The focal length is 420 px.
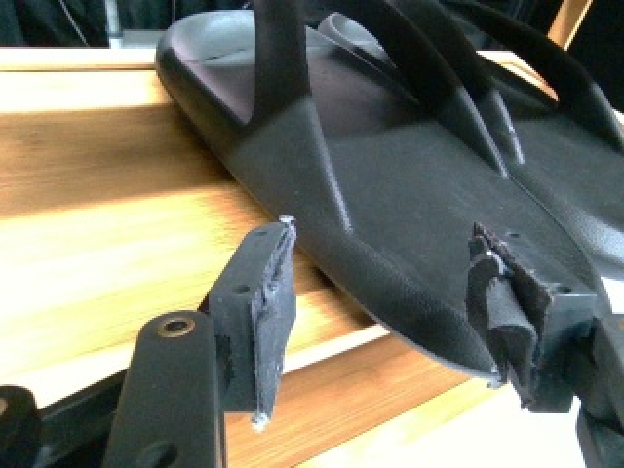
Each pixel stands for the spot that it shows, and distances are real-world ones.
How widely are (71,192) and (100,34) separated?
1.55 m

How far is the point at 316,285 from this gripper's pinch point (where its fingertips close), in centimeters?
4.0

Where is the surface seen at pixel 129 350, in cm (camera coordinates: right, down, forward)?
(-5.1, 3.3, 12.3)

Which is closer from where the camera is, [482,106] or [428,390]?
[482,106]

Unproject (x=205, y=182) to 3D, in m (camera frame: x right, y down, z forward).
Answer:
(-0.045, -0.022, 0.187)

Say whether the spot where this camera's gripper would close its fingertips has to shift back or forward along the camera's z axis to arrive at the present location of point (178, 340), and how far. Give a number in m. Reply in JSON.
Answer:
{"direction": "back", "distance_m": 0.046}

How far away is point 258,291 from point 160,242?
9.3 centimetres

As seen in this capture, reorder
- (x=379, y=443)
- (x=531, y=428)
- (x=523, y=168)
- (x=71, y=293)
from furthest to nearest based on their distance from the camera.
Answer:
(x=531, y=428)
(x=379, y=443)
(x=523, y=168)
(x=71, y=293)

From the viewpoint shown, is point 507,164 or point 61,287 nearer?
point 61,287

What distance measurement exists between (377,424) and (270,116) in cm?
24.2

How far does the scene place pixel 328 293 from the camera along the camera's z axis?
14.4cm

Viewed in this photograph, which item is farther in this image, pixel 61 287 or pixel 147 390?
pixel 61 287

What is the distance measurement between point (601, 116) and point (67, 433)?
260 mm

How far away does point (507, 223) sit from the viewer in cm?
14.8

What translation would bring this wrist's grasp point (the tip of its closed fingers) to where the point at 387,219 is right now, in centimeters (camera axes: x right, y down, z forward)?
(0.7, -1.3, 3.1)

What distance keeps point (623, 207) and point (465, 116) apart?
77 millimetres

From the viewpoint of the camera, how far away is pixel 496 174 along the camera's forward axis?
17.2cm

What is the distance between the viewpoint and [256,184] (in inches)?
6.16

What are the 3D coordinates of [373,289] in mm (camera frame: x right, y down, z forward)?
(18, 16, 125)

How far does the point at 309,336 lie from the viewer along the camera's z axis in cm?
13.2

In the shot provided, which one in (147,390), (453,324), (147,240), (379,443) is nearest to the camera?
(147,390)

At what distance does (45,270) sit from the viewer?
14.1 cm

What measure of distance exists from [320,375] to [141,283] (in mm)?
215

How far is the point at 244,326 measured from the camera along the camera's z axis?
7.3cm

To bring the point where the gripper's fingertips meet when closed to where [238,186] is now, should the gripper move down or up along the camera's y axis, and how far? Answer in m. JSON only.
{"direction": "up", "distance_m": 0.028}

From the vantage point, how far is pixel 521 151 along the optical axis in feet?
0.60

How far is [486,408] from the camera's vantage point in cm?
32.6
